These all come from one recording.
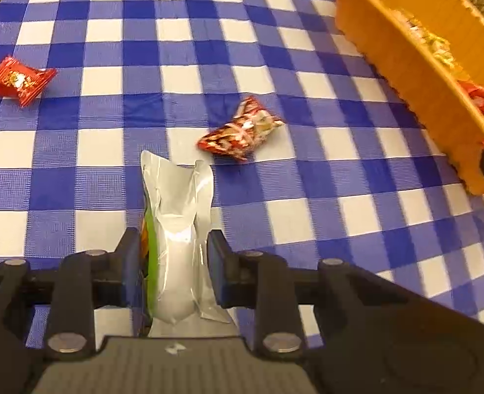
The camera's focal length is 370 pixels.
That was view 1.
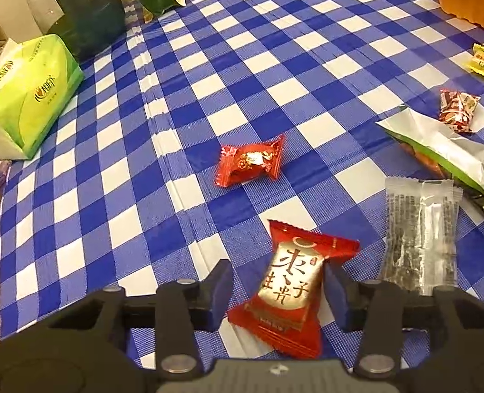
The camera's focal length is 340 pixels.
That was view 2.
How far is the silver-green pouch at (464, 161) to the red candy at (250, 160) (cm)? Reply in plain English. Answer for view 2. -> The distance of the silver-green pouch at (464, 161) from the red candy at (250, 160) is about 13.8 centimeters.
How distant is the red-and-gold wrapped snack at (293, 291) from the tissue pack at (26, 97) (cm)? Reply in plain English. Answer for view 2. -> Taking depth into account, the tissue pack at (26, 97) and the red-and-gold wrapped snack at (293, 291) are 34.2 centimeters apart.
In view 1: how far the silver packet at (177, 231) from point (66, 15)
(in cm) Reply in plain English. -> A straight line from the silver packet at (177, 231) to point (66, 15) would be 22.0 centimeters long.
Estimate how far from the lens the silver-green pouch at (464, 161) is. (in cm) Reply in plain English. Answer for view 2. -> Relative to the camera, the silver-green pouch at (464, 161) sits at a depth of 17.5 centimeters.
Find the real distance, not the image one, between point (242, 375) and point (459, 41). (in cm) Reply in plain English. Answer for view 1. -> Going straight from point (242, 375) to point (459, 41) covers 46.7 centimeters.
